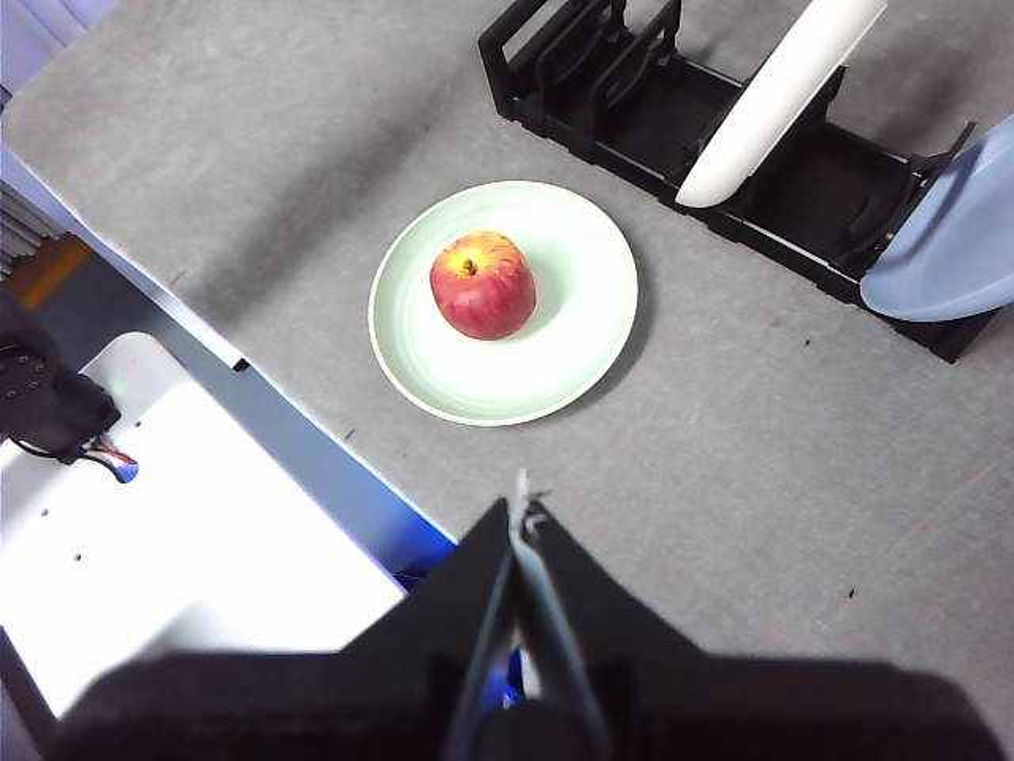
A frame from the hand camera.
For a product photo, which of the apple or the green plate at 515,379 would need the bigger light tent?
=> the green plate
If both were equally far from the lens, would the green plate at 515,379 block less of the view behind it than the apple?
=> no
